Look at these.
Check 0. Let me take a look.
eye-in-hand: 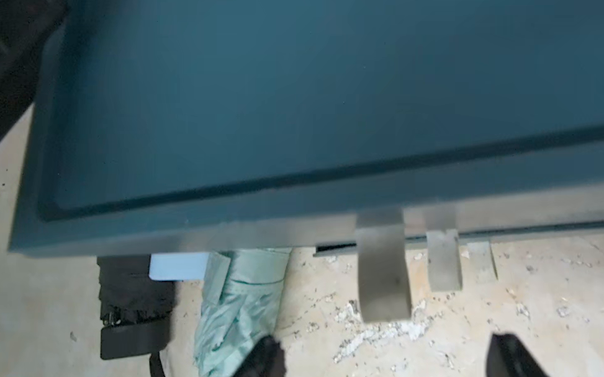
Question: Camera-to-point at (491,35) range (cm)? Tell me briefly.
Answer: The camera is 6.3 cm from the point at (491,35).

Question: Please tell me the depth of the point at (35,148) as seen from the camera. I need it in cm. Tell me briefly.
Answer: Looks like 11.6 cm.

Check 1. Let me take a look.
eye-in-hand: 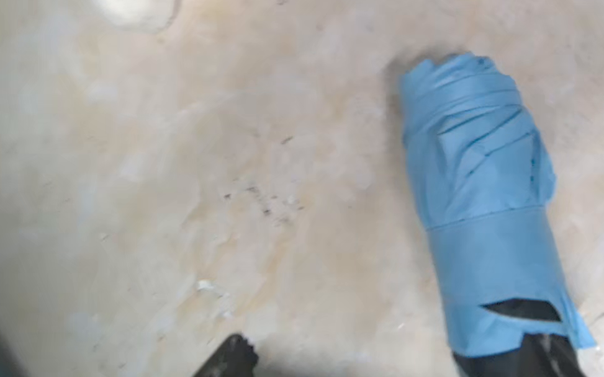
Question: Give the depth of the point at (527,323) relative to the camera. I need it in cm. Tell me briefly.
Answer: About 15.8 cm from the camera.

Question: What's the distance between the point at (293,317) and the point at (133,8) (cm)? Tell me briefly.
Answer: It comes to 20.0 cm.

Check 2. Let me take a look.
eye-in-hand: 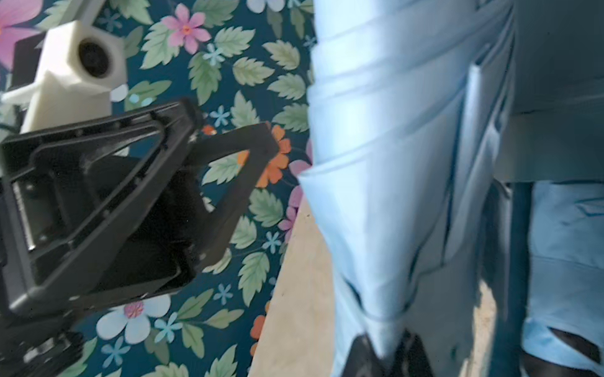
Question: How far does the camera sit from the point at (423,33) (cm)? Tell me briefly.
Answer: Roughly 7.0 cm from the viewpoint.

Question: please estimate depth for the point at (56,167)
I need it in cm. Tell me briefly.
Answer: Roughly 19.3 cm.

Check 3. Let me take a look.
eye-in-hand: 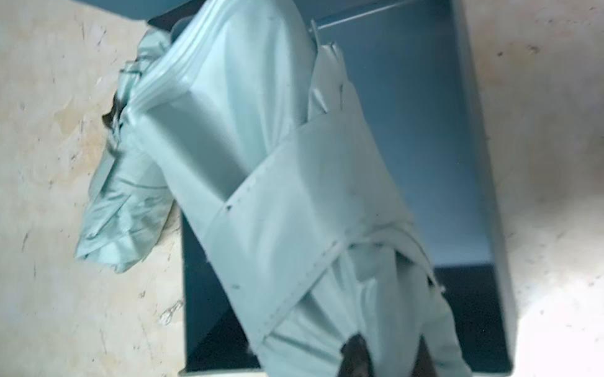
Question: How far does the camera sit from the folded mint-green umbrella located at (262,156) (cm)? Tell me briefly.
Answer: I'd say 12.1 cm.

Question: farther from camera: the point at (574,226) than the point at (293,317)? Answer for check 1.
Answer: no

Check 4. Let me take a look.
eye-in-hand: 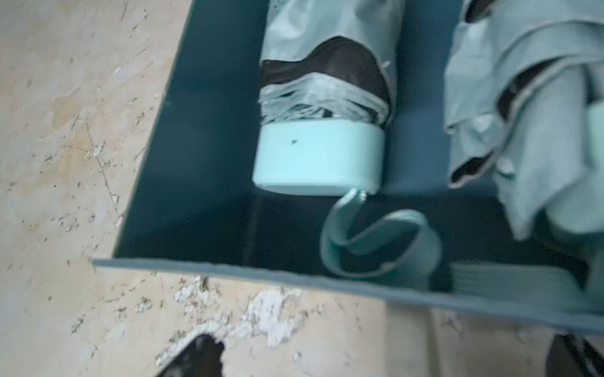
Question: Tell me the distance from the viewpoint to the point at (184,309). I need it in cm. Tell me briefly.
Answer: Roughly 21.0 cm from the viewpoint.

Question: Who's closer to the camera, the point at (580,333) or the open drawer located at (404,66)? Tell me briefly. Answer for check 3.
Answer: The point at (580,333), by the look of it.

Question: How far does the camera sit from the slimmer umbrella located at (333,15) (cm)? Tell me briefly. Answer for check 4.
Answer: The slimmer umbrella located at (333,15) sits about 14.9 cm away.

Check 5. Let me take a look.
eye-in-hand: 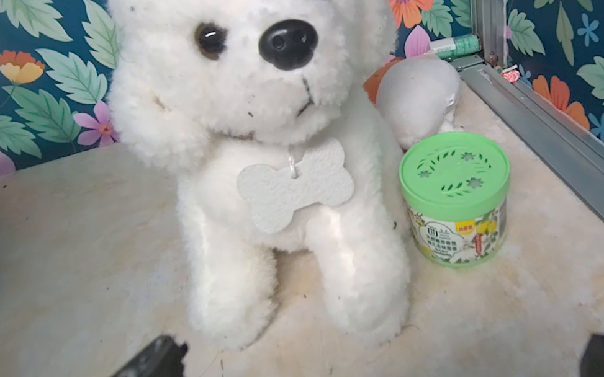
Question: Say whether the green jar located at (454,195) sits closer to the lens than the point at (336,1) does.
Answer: no

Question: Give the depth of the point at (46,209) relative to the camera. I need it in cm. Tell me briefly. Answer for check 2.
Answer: The depth is 18.3 cm.

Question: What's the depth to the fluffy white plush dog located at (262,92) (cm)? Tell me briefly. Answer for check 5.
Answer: Approximately 16.2 cm.

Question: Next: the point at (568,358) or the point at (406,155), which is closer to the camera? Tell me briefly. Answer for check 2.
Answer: The point at (406,155) is closer to the camera.

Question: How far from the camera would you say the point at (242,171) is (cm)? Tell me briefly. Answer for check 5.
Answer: The depth is 20.2 cm.

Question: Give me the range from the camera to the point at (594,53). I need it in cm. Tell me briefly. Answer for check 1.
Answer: The camera is 19.9 cm from the point at (594,53).

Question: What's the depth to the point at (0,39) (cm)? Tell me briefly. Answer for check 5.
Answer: Around 45.7 cm.

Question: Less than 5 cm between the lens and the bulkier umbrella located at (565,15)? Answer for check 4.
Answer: no

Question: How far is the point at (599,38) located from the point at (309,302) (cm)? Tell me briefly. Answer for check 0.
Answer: approx 29.7 cm

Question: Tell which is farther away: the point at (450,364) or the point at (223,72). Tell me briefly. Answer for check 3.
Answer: The point at (223,72) is further.

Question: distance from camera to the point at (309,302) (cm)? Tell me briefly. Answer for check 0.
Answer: Somewhere near 33.2 cm.

